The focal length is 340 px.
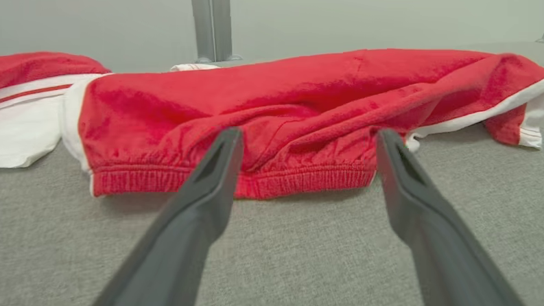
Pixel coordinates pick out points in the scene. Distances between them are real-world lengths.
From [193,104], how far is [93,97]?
63mm

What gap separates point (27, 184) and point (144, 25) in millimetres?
497

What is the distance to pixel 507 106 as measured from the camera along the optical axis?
25.8cm

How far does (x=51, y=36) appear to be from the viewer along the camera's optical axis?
0.62 metres

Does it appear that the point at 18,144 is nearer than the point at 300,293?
No

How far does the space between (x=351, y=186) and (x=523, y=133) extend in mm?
177

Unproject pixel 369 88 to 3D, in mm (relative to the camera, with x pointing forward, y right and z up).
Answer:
(263, 79, 52)

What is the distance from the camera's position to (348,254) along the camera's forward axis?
20.3 centimetres

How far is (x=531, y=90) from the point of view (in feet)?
0.84

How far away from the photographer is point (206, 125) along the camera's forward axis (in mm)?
218

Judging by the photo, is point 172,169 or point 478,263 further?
point 172,169

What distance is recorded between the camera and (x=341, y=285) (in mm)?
190

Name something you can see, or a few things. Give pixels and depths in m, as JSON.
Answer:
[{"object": "garment", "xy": [299, 112], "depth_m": 0.257}]

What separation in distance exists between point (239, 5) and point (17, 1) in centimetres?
38.6

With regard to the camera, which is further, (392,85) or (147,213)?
(392,85)

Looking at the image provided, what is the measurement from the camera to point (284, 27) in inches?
28.22

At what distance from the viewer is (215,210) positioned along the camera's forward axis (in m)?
0.09

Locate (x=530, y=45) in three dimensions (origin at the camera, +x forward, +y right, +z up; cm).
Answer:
(52.9, 45.1, 18.6)
